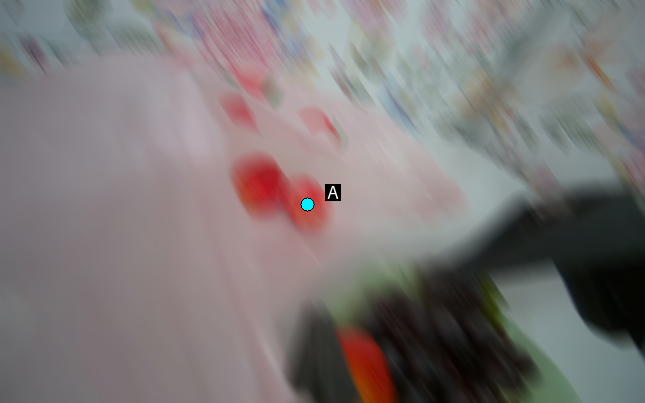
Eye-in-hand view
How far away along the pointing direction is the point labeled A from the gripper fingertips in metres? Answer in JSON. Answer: {"value_m": 0.205}
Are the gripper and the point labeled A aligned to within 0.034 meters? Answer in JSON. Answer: {"value": false}
